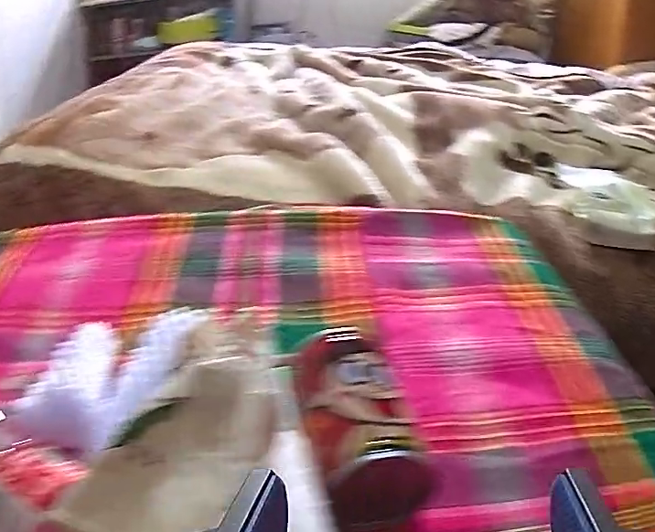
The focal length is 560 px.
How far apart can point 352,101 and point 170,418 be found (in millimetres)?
835

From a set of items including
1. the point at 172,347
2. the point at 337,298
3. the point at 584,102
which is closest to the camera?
the point at 172,347

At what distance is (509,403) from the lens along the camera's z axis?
0.288 meters

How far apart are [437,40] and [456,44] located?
8.2 cm

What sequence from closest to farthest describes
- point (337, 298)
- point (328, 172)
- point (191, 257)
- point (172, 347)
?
point (172, 347)
point (337, 298)
point (191, 257)
point (328, 172)

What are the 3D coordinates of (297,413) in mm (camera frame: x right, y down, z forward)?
(-14, 65, 245)

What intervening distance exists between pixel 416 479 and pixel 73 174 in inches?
23.37

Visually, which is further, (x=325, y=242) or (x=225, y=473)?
(x=325, y=242)

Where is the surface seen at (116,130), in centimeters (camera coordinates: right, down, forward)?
(-31.4, -20.3, 77.5)

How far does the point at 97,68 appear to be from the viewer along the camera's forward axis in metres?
2.273

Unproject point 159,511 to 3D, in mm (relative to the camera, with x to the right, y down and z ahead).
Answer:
(-59, 79, 169)

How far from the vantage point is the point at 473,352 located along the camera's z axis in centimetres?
32.7

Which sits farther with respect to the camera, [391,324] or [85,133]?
[85,133]

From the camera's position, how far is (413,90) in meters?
1.099

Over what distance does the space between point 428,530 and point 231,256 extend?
0.866ft

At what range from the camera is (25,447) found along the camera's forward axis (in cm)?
19.2

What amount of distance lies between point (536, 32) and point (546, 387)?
8.258 feet

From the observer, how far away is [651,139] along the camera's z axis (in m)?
0.841

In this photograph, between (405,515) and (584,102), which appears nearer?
(405,515)

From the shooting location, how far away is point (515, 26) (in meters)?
2.319

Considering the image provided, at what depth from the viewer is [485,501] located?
234mm

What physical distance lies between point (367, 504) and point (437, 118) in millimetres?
774

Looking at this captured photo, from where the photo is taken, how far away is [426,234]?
463 mm
